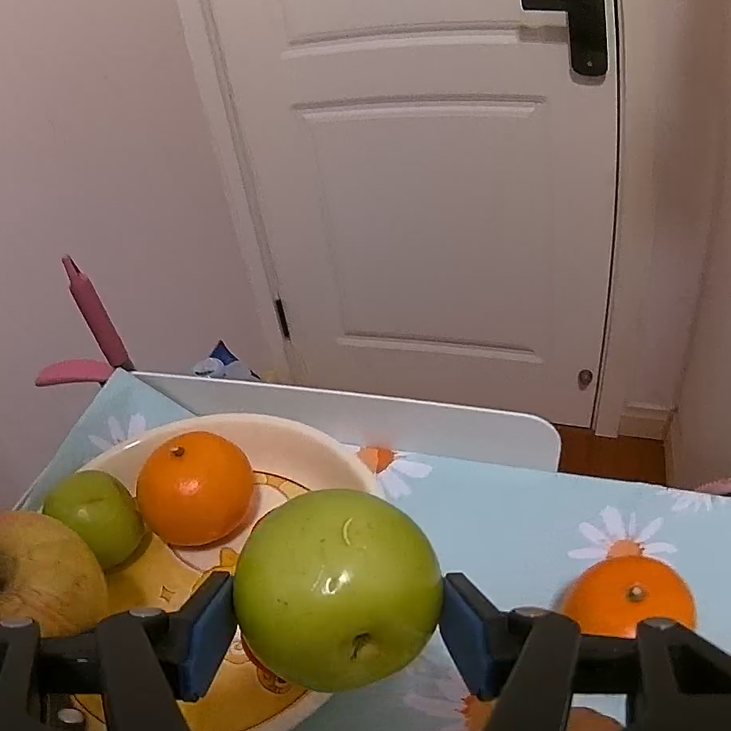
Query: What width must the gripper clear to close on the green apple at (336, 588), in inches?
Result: I'd say 1.8 in.
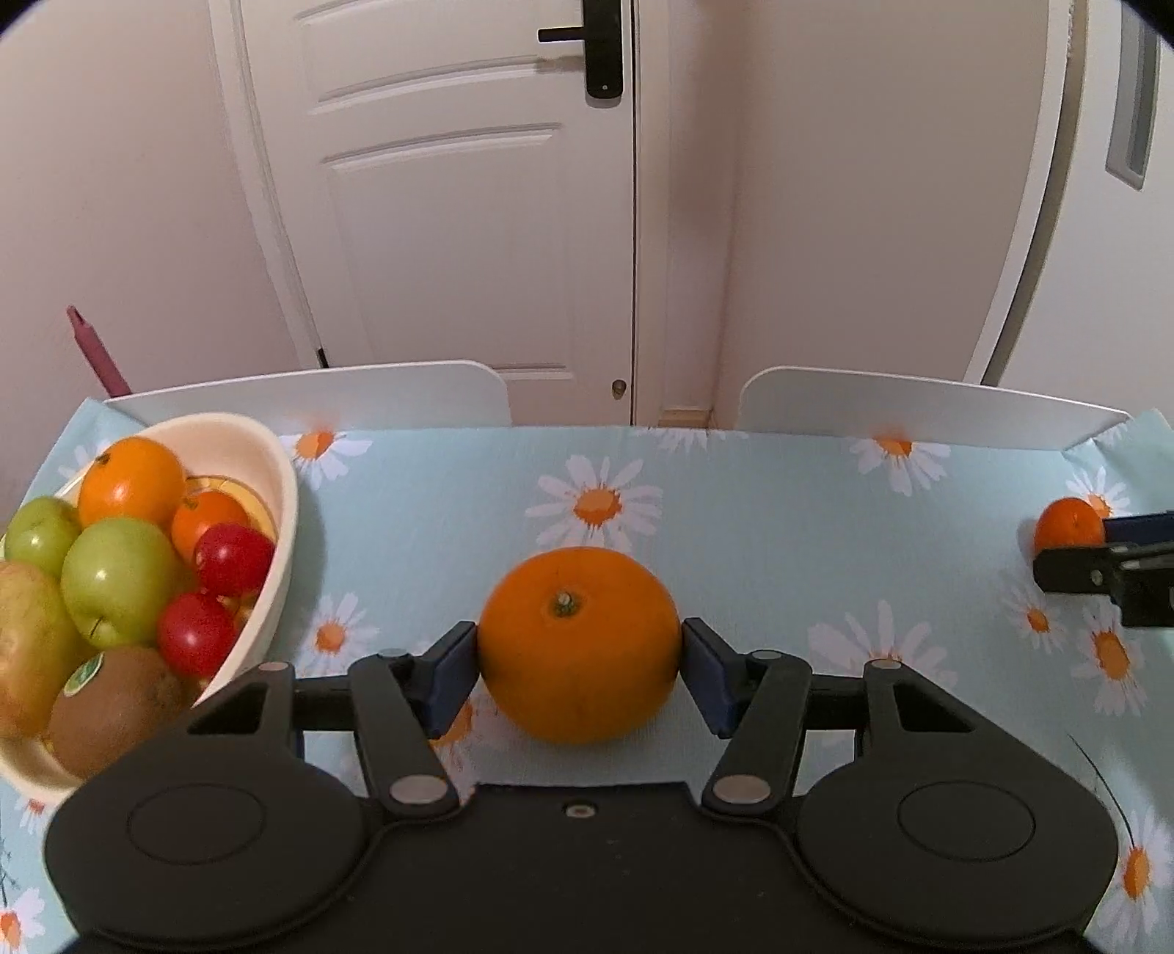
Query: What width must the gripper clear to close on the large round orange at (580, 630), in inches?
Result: I'd say 2.1 in.
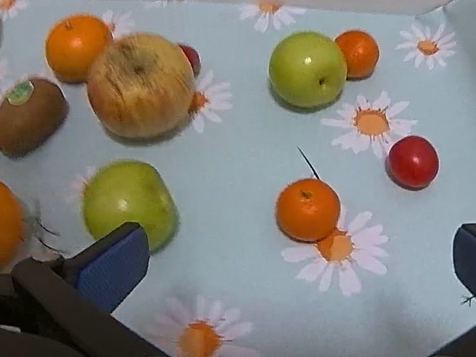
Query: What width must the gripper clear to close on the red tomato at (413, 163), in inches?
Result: I'd say 1.3 in.
